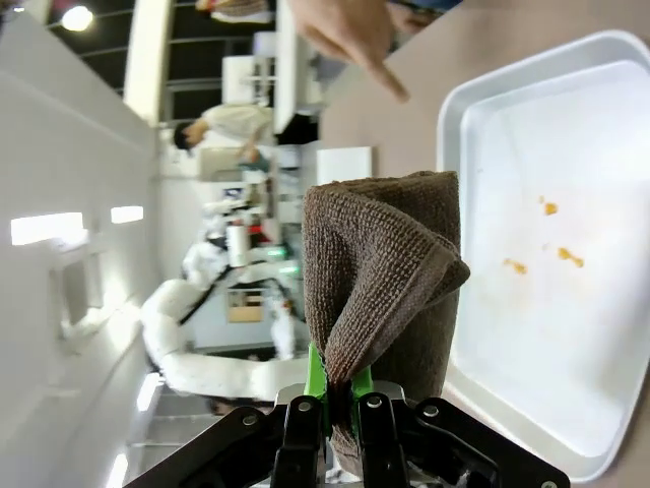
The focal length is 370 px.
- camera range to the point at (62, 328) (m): 2.39
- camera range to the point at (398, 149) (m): 0.60
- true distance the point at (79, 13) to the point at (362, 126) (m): 5.01
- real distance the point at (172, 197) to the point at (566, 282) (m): 5.94
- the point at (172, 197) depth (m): 5.52
